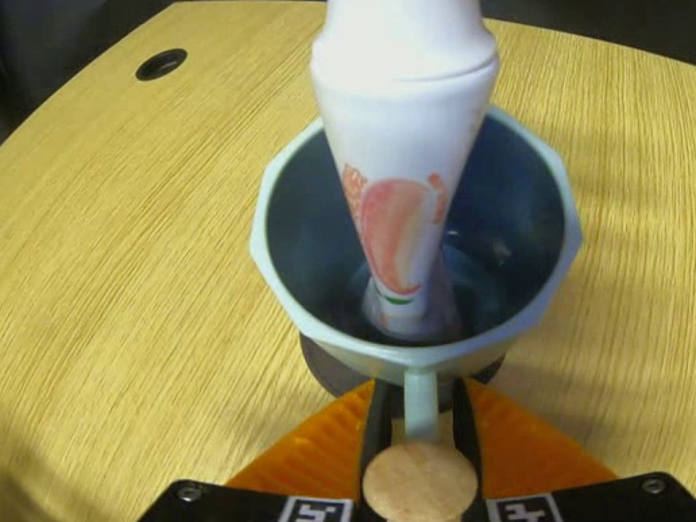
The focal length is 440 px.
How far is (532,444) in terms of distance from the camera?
10.3 cm

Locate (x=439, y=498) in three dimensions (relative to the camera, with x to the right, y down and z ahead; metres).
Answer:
(0.018, 0.064, 0.085)

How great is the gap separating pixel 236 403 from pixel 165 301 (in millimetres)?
83

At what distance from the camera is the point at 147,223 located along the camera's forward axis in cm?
27.6

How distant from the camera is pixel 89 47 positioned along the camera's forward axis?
0.46 metres

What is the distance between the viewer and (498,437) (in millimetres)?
110

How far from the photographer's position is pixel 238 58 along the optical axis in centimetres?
36.4

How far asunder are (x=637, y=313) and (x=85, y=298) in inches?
13.06

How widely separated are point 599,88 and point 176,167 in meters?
0.34

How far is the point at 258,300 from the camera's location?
0.23 meters

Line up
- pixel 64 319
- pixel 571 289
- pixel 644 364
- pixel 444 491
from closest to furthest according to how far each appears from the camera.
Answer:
pixel 444 491 < pixel 644 364 < pixel 571 289 < pixel 64 319

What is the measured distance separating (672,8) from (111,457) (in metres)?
0.55

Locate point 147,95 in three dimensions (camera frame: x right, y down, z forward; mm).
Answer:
(-202, -171, 360)

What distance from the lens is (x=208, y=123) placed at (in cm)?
31.9

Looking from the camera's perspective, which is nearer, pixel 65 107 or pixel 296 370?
pixel 296 370

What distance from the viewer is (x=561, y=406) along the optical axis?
17.9 centimetres

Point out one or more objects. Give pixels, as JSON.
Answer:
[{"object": "white toothpaste tube", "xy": [401, 93]}, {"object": "pale blue plastic cup", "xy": [546, 220]}]

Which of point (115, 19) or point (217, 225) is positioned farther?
point (115, 19)
